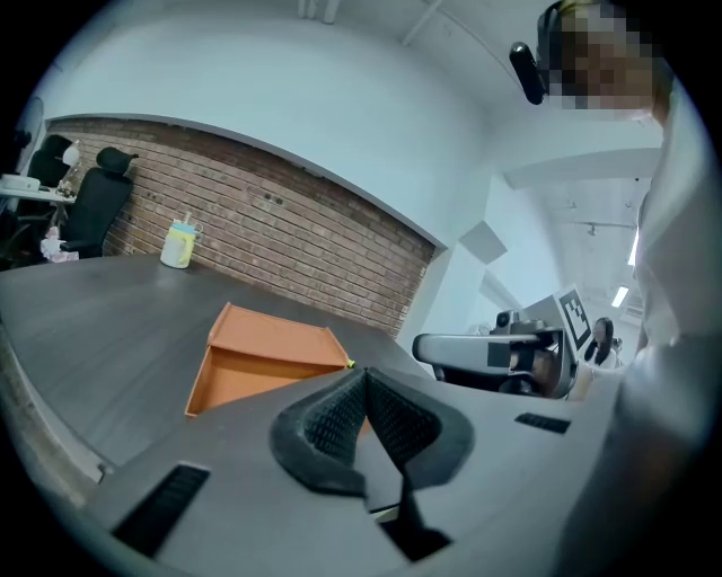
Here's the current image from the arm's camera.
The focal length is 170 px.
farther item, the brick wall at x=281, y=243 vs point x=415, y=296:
point x=415, y=296
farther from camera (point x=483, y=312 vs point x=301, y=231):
point x=483, y=312
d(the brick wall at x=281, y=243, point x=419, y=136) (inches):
42.3
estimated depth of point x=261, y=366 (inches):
9.4
